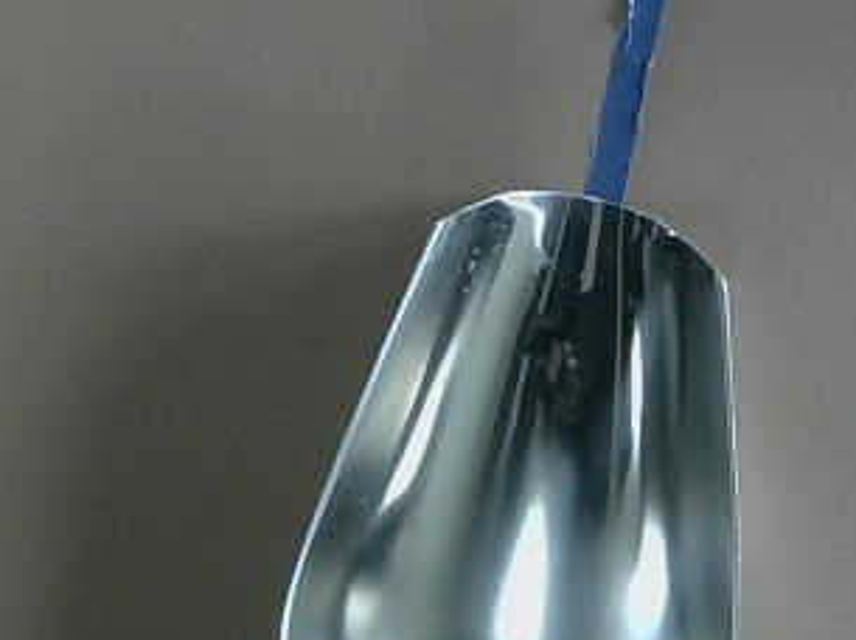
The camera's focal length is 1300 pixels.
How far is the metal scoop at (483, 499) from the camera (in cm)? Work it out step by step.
True span ≈ 9.4 cm
Edge pixels: (321, 499), (733, 499)
Span in the image = 733 - 321 = 412 px
Distance from the camera = focal length · true span / span in the image = 1300 · 9.4 / 412 = 29.7 cm
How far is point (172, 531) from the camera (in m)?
0.318
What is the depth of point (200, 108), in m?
0.324
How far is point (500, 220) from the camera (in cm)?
31.1
